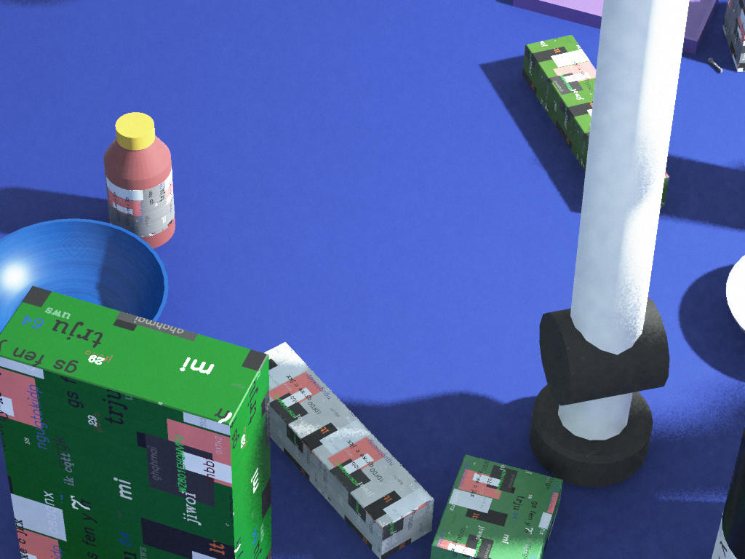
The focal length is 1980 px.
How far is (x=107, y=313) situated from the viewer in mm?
1256

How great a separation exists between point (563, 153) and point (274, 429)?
1.323 feet

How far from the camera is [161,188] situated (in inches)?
61.67

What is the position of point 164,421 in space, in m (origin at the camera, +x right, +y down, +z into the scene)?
(-0.128, 0.087, 1.214)

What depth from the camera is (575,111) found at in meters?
1.684

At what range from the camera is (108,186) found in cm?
157.1

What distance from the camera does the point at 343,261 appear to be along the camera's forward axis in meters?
1.601

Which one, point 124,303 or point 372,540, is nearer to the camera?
point 372,540

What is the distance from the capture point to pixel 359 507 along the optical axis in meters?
1.387

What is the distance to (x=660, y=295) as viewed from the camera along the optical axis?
5.196ft

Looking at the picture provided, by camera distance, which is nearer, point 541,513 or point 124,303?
point 541,513

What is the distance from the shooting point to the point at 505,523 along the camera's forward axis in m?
1.385

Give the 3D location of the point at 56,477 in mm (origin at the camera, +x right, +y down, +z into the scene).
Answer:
(-207, 129, 1298)

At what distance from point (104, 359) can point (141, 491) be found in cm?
10.0

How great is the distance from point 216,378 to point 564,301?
0.437 m

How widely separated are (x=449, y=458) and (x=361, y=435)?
0.252ft

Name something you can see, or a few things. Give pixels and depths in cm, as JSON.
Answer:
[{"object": "box", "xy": [344, 458], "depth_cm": 141.0}]
